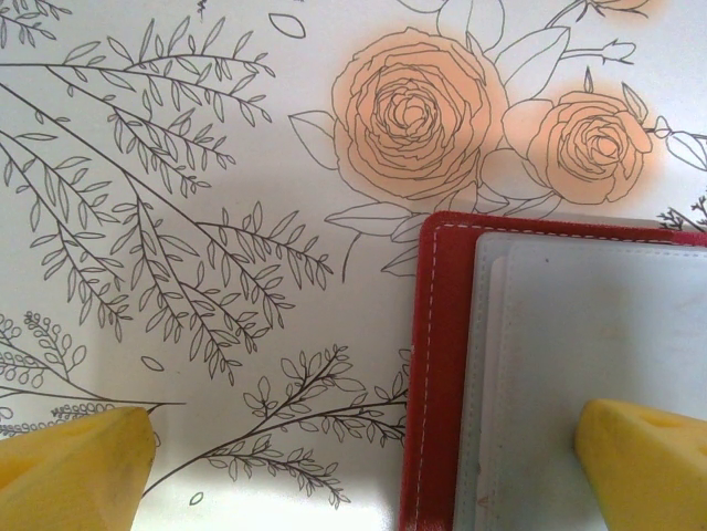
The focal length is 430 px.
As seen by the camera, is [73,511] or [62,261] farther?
[62,261]

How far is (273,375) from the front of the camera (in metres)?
0.101

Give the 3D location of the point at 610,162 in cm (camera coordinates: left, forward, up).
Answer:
(-5.9, 9.9, 2.4)

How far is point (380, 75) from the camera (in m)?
0.099

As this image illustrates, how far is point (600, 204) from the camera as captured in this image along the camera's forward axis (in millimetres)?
100

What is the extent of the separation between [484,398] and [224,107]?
88 millimetres

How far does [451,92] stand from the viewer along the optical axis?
3.89 inches

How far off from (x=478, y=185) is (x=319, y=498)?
83 millimetres

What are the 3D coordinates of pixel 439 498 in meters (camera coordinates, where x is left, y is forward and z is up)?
(-0.019, 0.099, -0.054)

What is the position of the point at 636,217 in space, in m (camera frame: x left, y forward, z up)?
(-0.065, 0.100, 0.011)

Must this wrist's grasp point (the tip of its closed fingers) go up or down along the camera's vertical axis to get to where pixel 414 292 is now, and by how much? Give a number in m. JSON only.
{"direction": "up", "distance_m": 0.028}

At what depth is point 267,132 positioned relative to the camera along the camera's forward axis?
0.099 m

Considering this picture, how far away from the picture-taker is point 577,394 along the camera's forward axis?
0.095 meters

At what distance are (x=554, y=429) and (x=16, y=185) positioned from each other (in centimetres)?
13.5

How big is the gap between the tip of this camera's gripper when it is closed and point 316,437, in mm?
15

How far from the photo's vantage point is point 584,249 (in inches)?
3.72

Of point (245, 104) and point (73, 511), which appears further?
point (245, 104)

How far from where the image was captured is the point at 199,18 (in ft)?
0.322

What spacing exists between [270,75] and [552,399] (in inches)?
3.82

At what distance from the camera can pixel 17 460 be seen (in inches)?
2.79

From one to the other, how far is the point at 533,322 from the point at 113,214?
99mm

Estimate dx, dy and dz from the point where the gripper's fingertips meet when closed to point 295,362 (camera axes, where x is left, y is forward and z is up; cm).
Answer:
(1.6, 0.7, 1.2)

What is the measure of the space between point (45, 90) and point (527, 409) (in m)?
0.131

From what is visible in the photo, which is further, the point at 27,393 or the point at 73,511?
the point at 27,393

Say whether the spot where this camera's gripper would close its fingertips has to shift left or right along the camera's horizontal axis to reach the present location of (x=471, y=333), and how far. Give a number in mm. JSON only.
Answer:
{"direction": "right", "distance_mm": 23}
